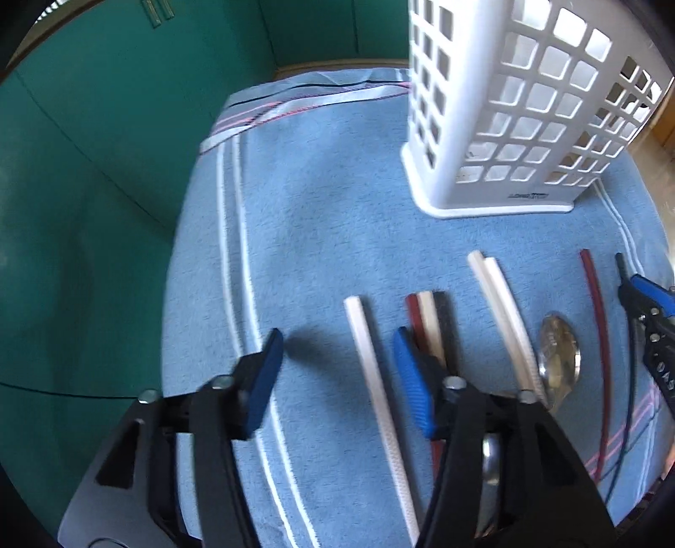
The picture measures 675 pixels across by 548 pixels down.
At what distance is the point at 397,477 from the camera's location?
9.8 centimetres

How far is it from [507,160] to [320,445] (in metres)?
0.169

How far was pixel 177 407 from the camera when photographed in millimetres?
67

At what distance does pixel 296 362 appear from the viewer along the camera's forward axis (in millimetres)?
125

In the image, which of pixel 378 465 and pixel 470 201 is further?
pixel 470 201

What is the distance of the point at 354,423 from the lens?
11.2 cm

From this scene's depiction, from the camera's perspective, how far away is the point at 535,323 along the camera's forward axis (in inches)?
4.61

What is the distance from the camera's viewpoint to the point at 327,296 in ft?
0.447

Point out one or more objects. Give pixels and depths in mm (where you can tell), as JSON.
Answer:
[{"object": "single white chopstick", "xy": [370, 370], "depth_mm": 120}, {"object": "spoon", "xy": [559, 354]}, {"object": "white lattice utensil holder", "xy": [506, 127], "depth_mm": 78}, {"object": "red chopstick", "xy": [604, 345]}, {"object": "blue towel", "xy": [317, 219], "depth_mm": 151}]

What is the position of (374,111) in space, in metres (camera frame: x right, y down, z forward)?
(0.029, -0.123, 0.176)

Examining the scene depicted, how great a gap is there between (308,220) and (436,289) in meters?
0.083

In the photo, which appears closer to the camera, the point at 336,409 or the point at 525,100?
the point at 525,100

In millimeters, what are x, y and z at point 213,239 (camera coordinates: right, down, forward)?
(-81, -18, 154)

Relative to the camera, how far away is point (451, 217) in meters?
0.143

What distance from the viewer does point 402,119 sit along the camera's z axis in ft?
0.562

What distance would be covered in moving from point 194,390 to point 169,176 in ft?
1.782

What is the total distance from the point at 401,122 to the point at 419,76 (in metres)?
0.079

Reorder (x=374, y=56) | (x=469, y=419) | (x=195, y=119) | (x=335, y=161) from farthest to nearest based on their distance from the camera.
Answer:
1. (x=374, y=56)
2. (x=195, y=119)
3. (x=335, y=161)
4. (x=469, y=419)
